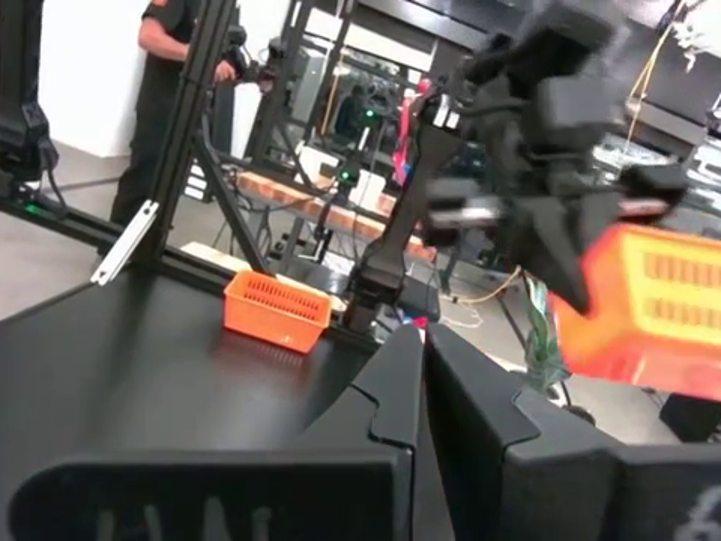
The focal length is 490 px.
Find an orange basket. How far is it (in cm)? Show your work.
Position in the image: (280, 313)
Endpoints: (226, 295), (325, 327)
Span in pixels = sqrt((325 - 226)^2 + (327 - 295)^2) = 104 px
Real span ≈ 14.4 cm
Depth = focal length * real span / span in pixels = 490 * 14.4 / 104 = 67.8 cm
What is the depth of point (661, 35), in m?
3.914
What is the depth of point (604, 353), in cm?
28.0
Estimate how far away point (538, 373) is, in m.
0.711
